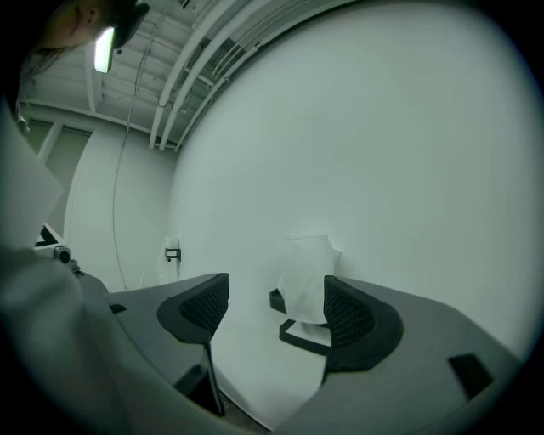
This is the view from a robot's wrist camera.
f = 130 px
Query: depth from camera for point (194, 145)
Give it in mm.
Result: I'd estimate 1078 mm.
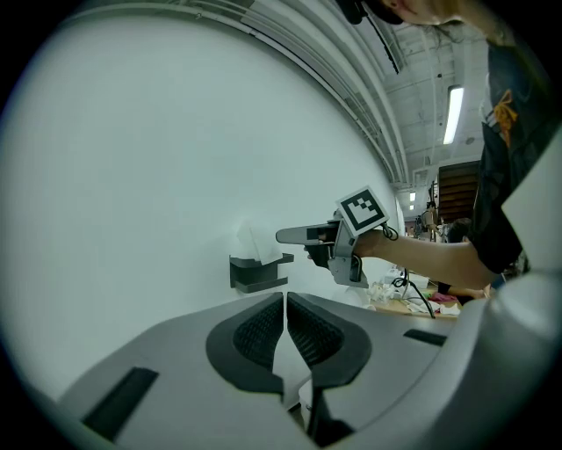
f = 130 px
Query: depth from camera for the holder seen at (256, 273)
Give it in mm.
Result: I'd estimate 395 mm.
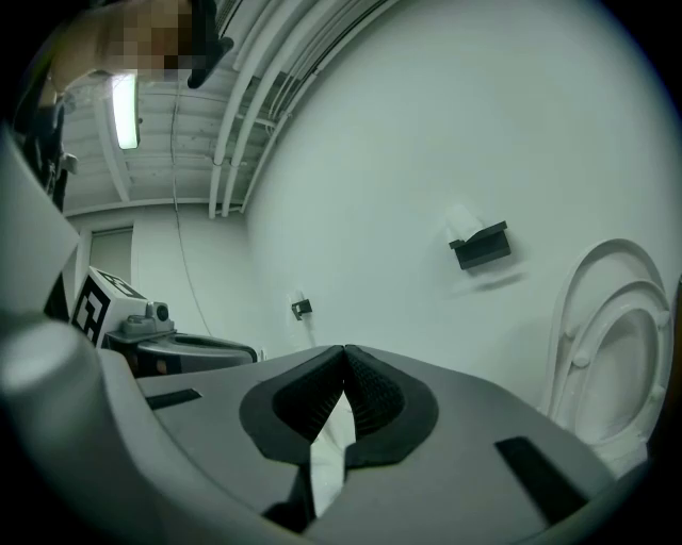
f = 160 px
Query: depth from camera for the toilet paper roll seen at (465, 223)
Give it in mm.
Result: I'd estimate 376 mm.
